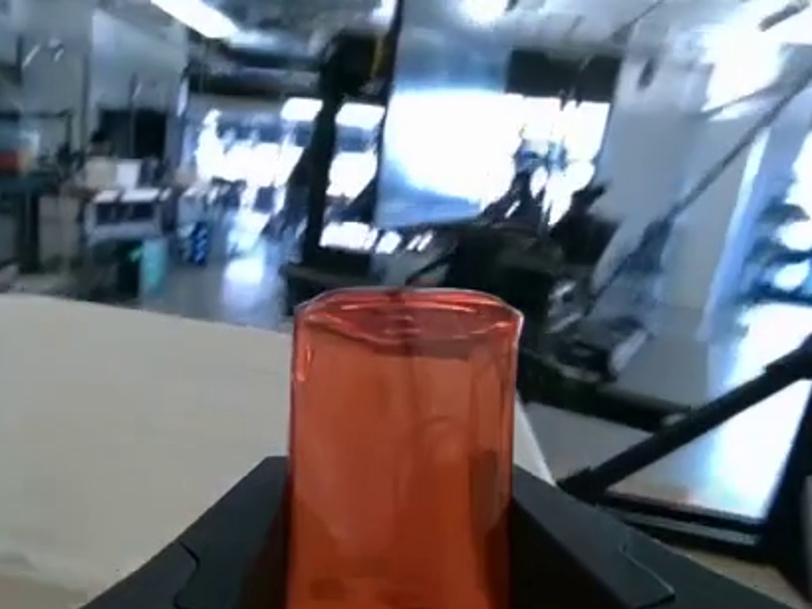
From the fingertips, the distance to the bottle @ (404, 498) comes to 1.0 inches.
